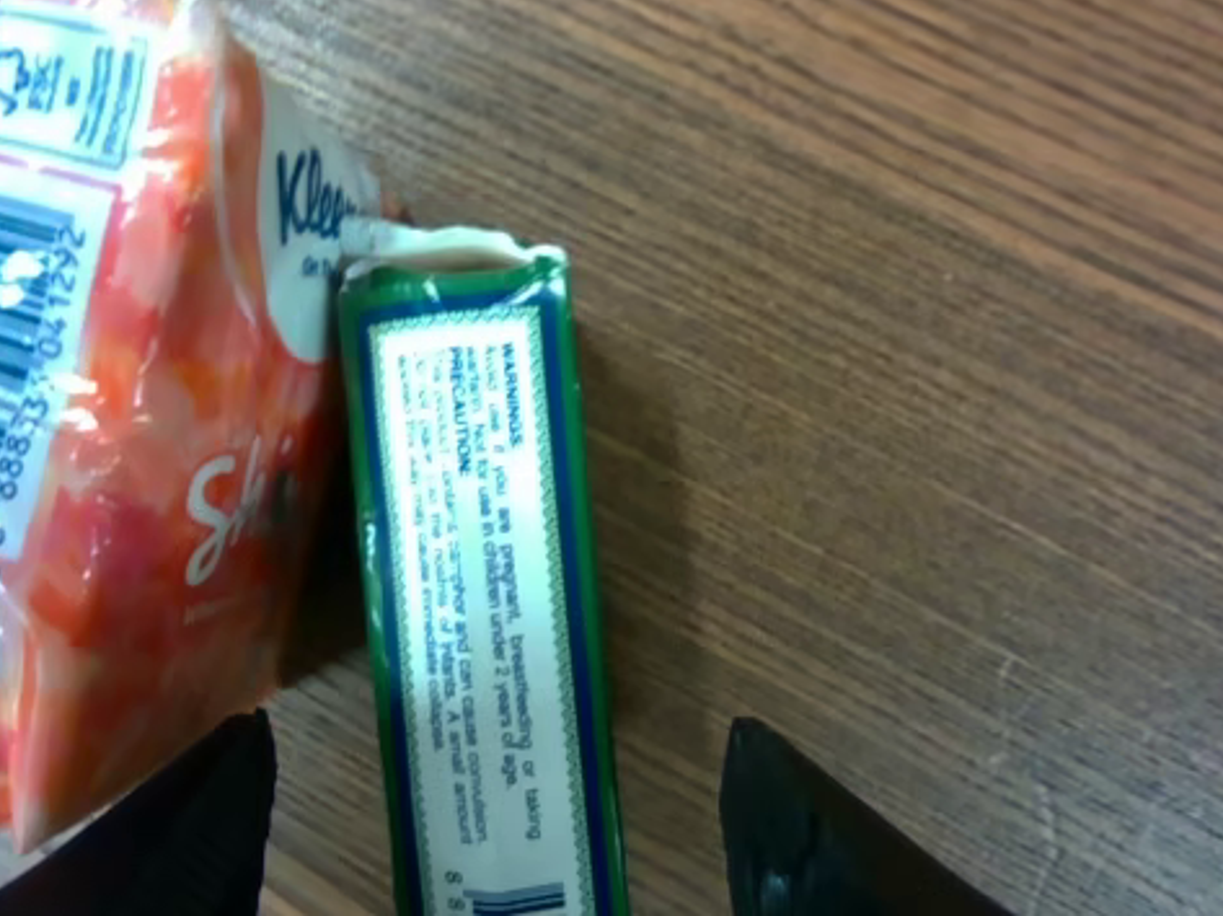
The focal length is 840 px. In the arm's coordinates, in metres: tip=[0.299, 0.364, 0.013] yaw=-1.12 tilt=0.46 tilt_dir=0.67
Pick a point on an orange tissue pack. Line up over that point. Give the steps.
Orange tissue pack: pixel (109, 433)
Where the gripper would land: (494, 756)
Offset right in the image ≈ -0.029 m
Offset up in the image ≈ 0.035 m
Image right, in the arm's axes = (cos(yaw), sin(yaw)) = (cos(-1.12), sin(-1.12)) = (0.436, -0.900)
Image up, in the arm's axes = (-sin(yaw), cos(yaw)) = (0.900, 0.436)
Move = offset right * image right + offset up * image up = -0.029 * (0.436, -0.900) + 0.035 * (0.900, 0.436) = (0.019, 0.041) m
Target = tip + move = (0.299, 0.364) + (0.019, 0.041) = (0.318, 0.405) m
Distance to move = sqrt(0.019^2 + 0.041^2) = 0.045 m
Lined up before moving (within 0.02 m)? 0.045 >= 0.02, so no
